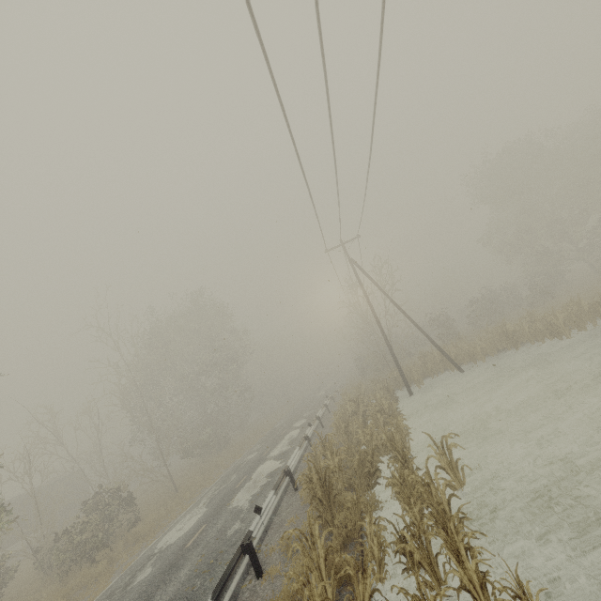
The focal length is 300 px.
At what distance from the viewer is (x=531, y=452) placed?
360 inches

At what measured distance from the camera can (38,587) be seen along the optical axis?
54.1 ft

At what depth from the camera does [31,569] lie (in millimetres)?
20422

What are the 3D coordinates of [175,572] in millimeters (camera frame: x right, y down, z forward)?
(-4279, 9280, 10258)

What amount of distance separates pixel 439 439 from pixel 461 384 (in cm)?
693

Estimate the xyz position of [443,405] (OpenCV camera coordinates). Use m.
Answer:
(7.91, 5.78, 16.59)

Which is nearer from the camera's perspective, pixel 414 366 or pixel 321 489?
pixel 321 489

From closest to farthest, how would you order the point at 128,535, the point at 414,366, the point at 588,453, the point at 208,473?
1. the point at 588,453
2. the point at 128,535
3. the point at 414,366
4. the point at 208,473

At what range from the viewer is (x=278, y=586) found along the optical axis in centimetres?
755

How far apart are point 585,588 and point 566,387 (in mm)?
9260

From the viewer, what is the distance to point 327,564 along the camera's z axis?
6758 millimetres

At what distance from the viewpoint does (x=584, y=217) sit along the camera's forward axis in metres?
34.2

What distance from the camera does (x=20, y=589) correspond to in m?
17.9

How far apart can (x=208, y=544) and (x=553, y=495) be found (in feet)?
37.0

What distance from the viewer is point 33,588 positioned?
16266 mm

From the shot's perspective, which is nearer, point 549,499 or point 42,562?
point 549,499

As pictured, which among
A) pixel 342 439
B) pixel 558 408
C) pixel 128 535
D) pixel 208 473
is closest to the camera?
pixel 558 408

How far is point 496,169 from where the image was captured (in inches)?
1305

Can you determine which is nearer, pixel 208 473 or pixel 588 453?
pixel 588 453
